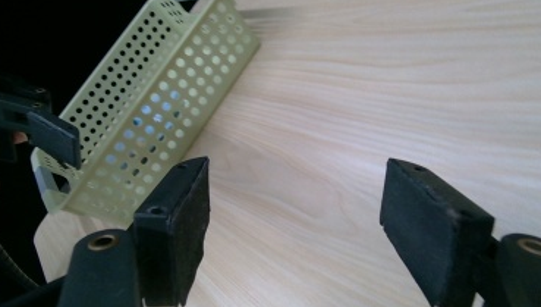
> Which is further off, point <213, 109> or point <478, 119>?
Point <213, 109> is more distant.
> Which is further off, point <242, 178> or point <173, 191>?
Point <242, 178> is more distant.
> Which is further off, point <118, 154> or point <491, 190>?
Point <118, 154> is more distant.
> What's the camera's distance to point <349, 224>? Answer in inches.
Looks like 8.4 inches.
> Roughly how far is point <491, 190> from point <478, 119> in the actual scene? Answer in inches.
I get 1.9 inches.
